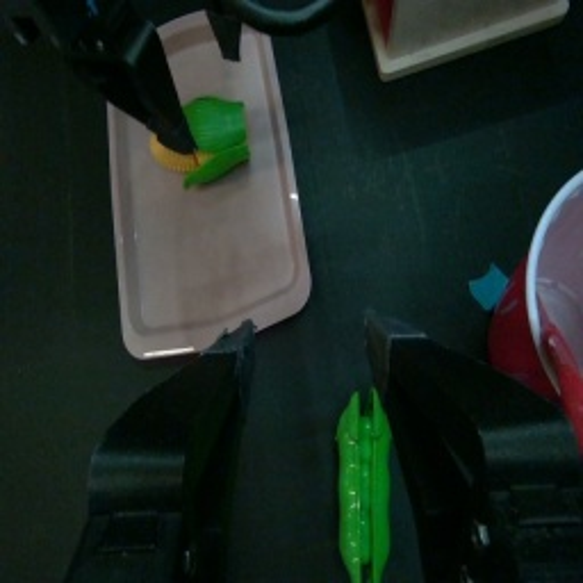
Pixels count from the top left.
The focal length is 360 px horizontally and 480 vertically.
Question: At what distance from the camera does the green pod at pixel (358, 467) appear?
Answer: around 0.246 meters

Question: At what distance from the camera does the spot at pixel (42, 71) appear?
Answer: around 0.378 meters

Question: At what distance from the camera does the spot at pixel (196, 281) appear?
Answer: around 0.309 meters

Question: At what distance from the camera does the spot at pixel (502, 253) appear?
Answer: around 0.280 meters

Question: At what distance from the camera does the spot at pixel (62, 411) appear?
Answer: around 0.304 meters

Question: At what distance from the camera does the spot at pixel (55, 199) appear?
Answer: around 0.346 meters

